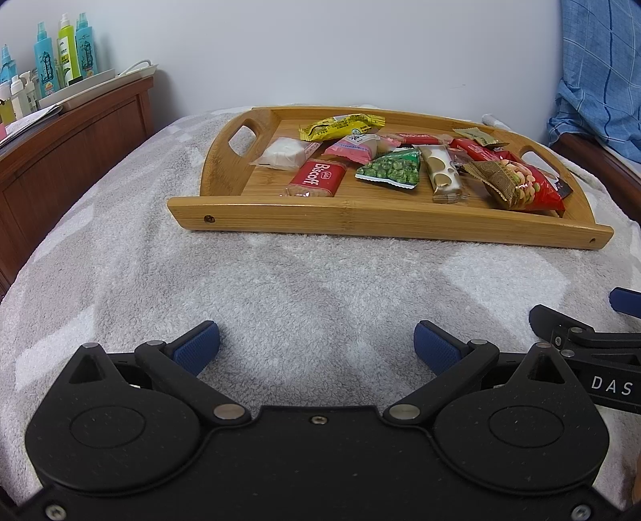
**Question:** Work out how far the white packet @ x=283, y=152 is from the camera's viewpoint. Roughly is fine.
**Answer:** 25 cm

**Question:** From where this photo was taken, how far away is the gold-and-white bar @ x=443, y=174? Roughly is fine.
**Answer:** 22 cm

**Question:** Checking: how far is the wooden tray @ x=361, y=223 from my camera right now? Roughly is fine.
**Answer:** 19 cm

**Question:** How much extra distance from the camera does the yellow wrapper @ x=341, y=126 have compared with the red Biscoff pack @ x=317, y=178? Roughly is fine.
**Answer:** 4 cm

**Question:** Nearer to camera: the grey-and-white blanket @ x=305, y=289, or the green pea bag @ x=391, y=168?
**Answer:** The grey-and-white blanket

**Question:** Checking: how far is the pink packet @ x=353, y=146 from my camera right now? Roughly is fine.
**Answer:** 25 cm

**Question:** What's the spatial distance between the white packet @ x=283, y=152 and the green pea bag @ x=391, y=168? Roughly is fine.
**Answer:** 9 cm

